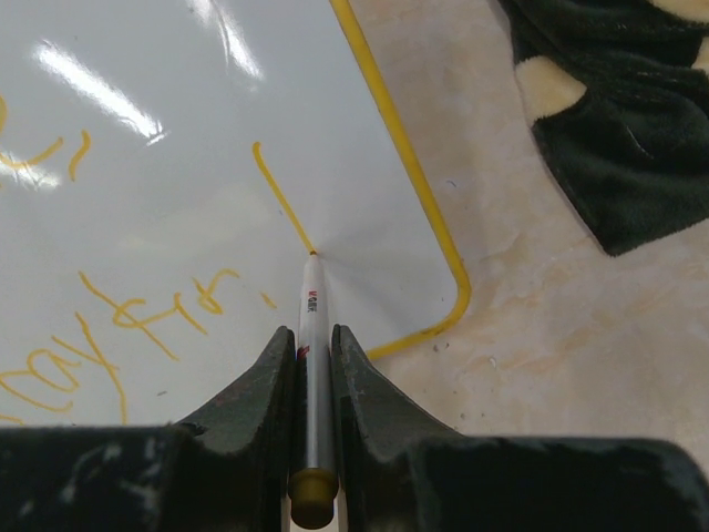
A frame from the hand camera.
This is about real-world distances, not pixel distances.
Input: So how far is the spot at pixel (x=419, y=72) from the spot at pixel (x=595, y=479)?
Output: about 33.1 centimeters
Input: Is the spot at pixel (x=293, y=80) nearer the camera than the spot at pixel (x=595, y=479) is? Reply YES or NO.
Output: NO
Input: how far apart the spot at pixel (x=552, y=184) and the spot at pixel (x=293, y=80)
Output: about 16.7 centimeters
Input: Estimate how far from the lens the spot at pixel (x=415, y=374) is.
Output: about 26.2 centimeters
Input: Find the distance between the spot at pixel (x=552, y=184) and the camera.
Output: about 27.1 centimeters
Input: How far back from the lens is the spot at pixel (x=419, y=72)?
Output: about 32.9 centimeters
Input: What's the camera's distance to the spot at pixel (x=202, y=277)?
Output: about 21.6 centimeters
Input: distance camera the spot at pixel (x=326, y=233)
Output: about 20.3 centimeters
